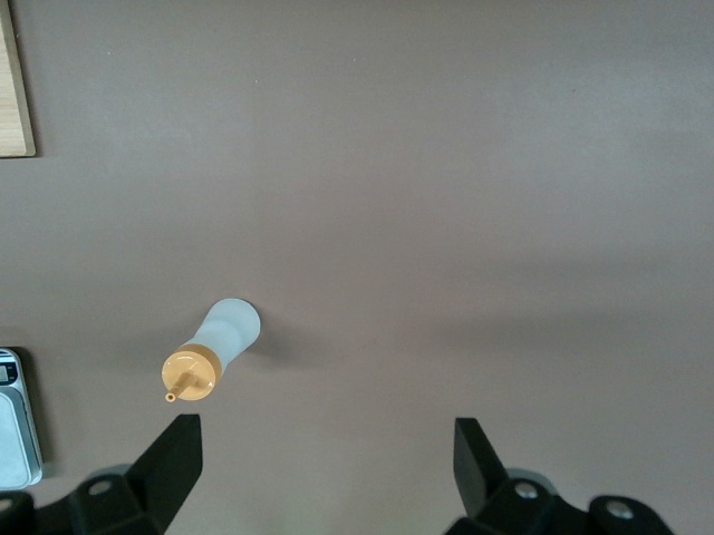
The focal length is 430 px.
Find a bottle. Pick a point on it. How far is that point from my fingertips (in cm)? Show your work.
Where the fingertips would meet: at (331, 426), depth ≈ 16.4 cm
Bottle: at (213, 351), depth ≈ 42.8 cm
Forward = object depth - fingertip depth = 42.8 - 16.4 = 26.4 cm
Right of the fingertips ≈ -13.5 cm
Down from the fingertips ≈ 2.2 cm
Straight-line distance = sqrt(forward^2 + right^2 + down^2) = sqrt(26.4^2 + (-13.5)^2 + 2.2^2) = 29.7 cm
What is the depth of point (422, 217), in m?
0.541
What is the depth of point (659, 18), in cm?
49.2
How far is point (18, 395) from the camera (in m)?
0.568
